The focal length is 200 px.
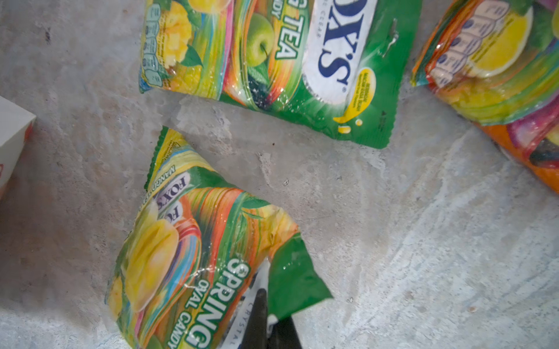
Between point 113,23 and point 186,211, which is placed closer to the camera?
point 186,211

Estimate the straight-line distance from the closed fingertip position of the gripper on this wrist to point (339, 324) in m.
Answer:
0.089

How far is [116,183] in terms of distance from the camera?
0.155m

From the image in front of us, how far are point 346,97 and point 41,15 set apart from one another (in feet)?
0.757

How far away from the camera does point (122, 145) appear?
0.498 ft

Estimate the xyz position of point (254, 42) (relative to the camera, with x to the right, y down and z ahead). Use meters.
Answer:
(-0.008, -0.075, 0.108)

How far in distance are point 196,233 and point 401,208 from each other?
135 mm

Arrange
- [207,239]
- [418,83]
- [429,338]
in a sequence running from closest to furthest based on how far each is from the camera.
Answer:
1. [207,239]
2. [418,83]
3. [429,338]

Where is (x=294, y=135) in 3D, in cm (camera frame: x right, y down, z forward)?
(1.8, -3.5, 14.0)

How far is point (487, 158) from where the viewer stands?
5.14 inches

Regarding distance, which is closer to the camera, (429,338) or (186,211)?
(186,211)

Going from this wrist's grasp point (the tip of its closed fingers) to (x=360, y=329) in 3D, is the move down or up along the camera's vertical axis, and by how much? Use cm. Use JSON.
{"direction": "down", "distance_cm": 4.9}

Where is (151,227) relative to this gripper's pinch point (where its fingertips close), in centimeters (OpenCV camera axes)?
(-6.3, -3.1, 1.1)

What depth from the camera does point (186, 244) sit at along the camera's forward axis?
0.308ft

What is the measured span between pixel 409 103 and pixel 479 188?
0.235ft

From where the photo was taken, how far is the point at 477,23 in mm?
100

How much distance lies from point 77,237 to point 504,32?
30.0 centimetres

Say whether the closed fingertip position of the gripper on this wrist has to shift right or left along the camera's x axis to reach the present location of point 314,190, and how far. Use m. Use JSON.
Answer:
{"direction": "right", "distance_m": 0.034}

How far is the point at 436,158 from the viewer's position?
133mm

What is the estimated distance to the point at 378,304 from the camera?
14.5cm

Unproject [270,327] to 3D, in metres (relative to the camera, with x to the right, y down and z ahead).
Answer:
(0.001, 0.048, 0.072)

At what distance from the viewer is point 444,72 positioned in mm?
107

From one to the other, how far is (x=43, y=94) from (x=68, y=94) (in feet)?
0.071

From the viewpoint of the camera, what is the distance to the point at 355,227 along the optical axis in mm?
142

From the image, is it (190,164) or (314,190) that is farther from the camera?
(314,190)

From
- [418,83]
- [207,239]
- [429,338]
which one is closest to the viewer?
[207,239]

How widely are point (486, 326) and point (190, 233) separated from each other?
0.211m
